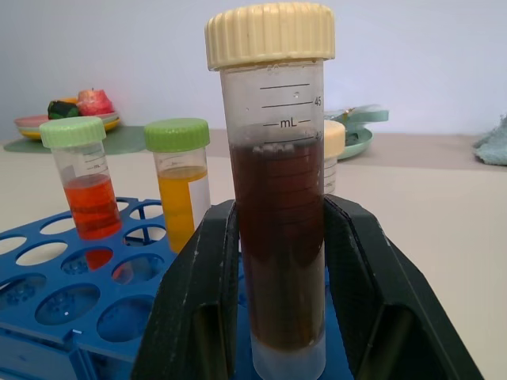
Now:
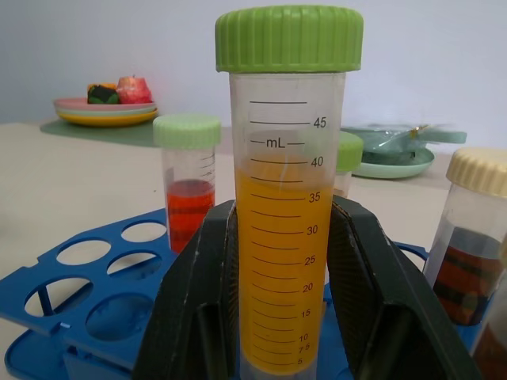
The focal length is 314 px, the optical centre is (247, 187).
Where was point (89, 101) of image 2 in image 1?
[49, 117]
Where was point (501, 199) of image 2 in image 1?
hidden
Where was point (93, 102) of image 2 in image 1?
[53, 118]
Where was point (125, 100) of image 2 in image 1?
[85, 112]
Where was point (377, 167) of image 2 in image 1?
hidden
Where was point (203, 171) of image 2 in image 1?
[92, 165]
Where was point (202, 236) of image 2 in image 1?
on the gripper
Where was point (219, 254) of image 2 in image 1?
on the gripper
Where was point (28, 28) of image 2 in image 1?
out of view
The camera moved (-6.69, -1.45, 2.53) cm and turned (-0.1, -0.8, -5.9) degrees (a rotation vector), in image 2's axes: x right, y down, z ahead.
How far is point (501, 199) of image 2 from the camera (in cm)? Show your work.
Same point in image 1: hidden, so can't triangulate
Depth ≈ 11.8 cm
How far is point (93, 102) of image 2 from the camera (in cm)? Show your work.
Same point in image 1: (53, 118)
Lens distortion: small
With the camera's turn undone = (53, 118) rotated by (0.1, 0.8, 5.9) degrees = (67, 99)
Disparity in x = 67 - 93 = -26 px
Pixels from centre = 67 - 247 = -180 px
Depth = (focal length × move right - pixels from centre × move ahead) / disparity = (314 × (-6.69) - (-180) × 2.53) / (-26) = (-2100.66 - (-455.4)) / (-26) = -1645.26 / (-26) = 63.3 cm
